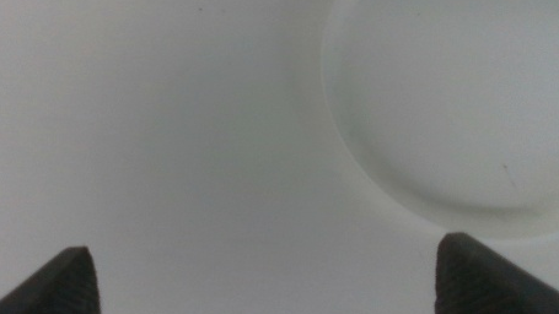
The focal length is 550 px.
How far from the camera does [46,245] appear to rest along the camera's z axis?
0.286 metres

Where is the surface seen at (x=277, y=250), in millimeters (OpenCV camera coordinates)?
(-1, 49, 294)

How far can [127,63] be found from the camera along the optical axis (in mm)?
313

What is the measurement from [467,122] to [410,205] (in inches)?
2.36

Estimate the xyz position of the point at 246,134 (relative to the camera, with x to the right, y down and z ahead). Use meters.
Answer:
(-0.018, -0.013, 0.308)

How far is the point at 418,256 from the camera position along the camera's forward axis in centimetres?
29.8

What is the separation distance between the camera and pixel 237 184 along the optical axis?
0.987ft

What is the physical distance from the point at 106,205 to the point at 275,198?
0.090 meters

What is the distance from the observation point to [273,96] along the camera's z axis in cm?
31.4

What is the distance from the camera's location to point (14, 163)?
0.295 metres

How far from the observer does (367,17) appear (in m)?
0.331

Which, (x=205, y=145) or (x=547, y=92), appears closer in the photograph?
(x=205, y=145)

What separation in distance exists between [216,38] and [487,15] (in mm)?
162

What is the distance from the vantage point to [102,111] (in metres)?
0.305

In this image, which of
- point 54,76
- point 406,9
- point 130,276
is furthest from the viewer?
point 406,9

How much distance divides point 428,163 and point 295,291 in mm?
101

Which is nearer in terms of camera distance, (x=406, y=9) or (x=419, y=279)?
(x=419, y=279)

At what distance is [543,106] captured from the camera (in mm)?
324

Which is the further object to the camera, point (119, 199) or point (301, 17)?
point (301, 17)

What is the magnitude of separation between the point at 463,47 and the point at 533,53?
0.041 meters

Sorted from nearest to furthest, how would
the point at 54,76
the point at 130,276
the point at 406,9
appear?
the point at 130,276
the point at 54,76
the point at 406,9

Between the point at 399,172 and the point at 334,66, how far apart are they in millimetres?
71

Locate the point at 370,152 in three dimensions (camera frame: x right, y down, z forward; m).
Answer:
(0.050, -0.002, 0.311)
